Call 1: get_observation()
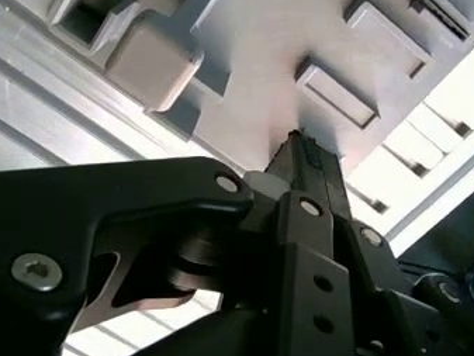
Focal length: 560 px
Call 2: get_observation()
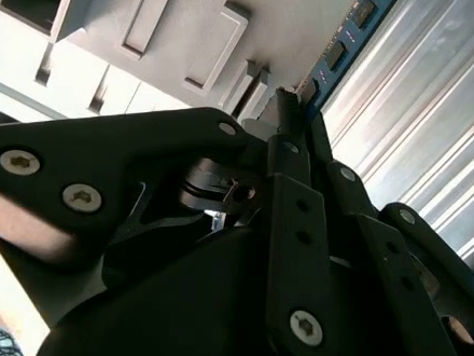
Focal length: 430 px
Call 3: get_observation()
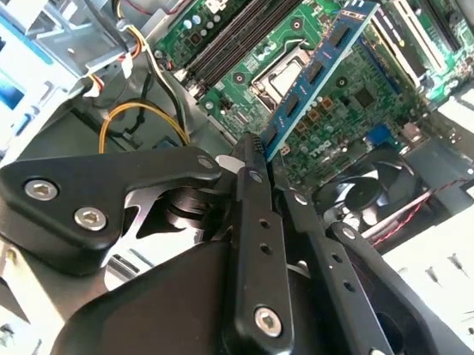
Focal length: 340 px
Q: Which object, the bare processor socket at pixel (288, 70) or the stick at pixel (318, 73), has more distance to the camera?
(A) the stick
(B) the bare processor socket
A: B
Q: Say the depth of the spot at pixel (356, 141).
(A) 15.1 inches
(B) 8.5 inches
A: A
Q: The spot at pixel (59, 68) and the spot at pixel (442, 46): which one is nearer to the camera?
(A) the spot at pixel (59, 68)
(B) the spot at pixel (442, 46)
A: A
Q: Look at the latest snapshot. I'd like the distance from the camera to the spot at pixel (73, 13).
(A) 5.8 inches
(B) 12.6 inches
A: B
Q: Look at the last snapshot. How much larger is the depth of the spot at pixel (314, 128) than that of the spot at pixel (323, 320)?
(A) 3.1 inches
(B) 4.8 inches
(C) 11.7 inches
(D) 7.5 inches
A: C
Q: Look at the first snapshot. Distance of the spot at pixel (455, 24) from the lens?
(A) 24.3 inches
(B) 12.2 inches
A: B
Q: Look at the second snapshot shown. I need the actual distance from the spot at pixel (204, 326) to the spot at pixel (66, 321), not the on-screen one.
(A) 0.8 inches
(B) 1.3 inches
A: A
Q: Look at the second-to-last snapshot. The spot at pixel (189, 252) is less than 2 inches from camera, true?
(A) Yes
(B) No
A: B
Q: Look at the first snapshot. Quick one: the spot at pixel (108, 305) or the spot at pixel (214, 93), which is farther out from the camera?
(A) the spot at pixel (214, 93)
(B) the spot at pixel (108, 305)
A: A
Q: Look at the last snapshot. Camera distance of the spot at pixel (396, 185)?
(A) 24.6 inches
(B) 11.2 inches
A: B
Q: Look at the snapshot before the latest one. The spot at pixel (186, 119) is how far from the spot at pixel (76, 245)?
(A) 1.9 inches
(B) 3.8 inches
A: A
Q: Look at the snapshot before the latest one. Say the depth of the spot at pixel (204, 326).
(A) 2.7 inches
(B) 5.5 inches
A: A
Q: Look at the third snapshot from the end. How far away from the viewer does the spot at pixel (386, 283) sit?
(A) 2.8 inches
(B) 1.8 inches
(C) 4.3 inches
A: C
